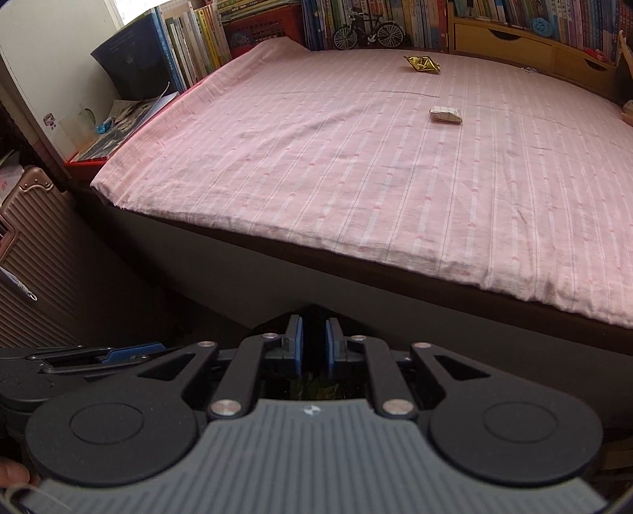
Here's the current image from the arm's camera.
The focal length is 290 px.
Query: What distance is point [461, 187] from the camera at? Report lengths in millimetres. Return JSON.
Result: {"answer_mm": 252}
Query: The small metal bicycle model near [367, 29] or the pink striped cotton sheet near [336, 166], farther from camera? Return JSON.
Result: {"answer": "small metal bicycle model"}
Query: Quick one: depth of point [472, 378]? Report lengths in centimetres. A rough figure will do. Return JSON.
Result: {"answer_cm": 7}
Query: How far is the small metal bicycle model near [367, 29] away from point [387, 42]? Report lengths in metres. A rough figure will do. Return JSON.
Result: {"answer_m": 0.06}
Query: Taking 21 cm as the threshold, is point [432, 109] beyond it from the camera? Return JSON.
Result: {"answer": true}
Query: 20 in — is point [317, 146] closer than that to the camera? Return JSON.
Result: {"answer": true}
